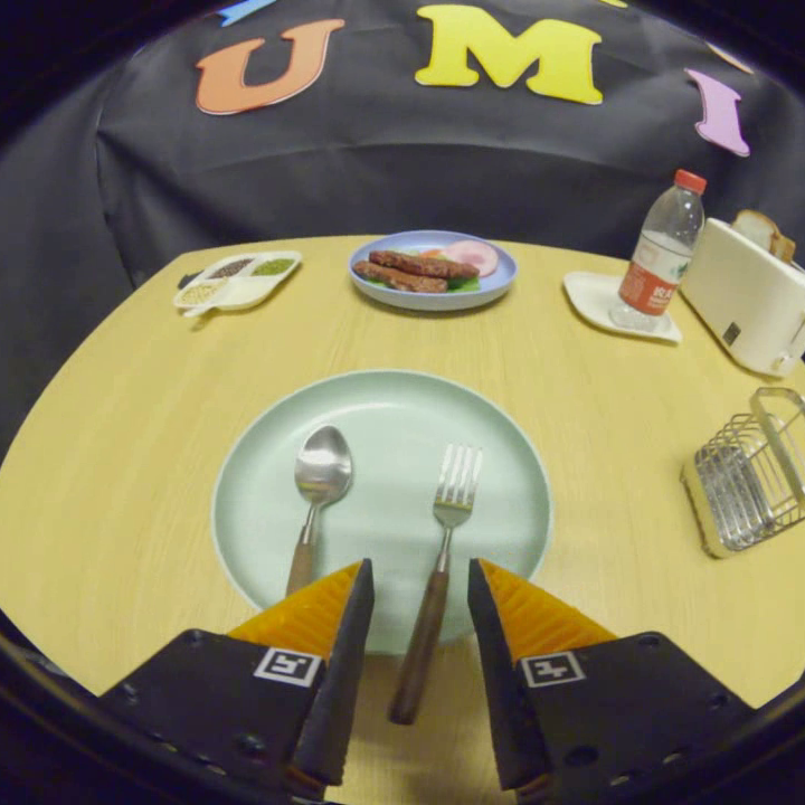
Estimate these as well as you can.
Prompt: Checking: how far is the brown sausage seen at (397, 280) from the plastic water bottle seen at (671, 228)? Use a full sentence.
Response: A straight line from the brown sausage seen at (397, 280) to the plastic water bottle seen at (671, 228) would be 300 millimeters long.

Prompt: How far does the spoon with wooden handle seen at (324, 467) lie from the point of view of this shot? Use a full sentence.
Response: Measured from the camera, the spoon with wooden handle seen at (324, 467) is 229 millimeters away.

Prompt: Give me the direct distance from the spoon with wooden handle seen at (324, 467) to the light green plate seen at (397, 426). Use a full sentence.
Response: The Euclidean distance from the spoon with wooden handle seen at (324, 467) to the light green plate seen at (397, 426) measures 64 millimeters.

